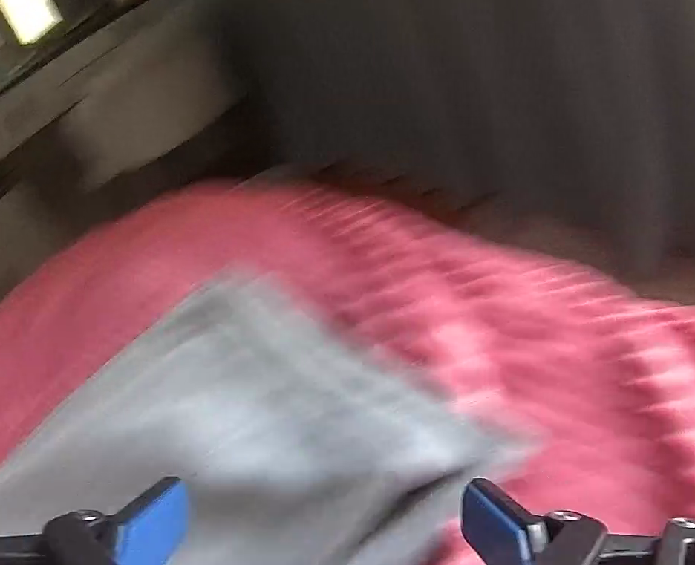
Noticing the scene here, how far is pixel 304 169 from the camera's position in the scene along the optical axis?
1804mm

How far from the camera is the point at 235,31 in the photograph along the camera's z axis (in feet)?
5.264

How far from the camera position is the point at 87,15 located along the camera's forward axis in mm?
1682

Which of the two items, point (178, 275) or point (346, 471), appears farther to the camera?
point (178, 275)

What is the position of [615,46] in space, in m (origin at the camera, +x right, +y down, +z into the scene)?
(0.409, -0.378, 0.739)

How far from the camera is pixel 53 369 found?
40.2cm

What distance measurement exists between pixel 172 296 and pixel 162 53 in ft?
3.834

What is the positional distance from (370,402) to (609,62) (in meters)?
0.783

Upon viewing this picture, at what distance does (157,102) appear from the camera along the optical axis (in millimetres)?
1389

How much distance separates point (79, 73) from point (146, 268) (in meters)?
1.331

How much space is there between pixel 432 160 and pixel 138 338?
1.049m

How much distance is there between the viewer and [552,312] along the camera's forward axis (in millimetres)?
268

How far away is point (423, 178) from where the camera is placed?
136.4 cm

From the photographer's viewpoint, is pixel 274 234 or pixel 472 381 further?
pixel 274 234

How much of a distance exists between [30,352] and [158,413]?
0.834 ft

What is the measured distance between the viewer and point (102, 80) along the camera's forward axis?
1317 mm

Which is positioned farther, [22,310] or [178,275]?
[22,310]

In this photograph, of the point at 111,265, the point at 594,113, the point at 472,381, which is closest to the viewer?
the point at 472,381

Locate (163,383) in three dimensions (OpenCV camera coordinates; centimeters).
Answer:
(-10.6, 5.6, 30.5)

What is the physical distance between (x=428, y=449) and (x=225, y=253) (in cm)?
28.0

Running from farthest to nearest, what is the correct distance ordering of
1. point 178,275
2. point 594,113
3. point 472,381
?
point 594,113 → point 178,275 → point 472,381

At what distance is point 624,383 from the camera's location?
21.6 centimetres

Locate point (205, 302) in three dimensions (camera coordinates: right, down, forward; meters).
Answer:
(-0.092, 0.012, 0.354)
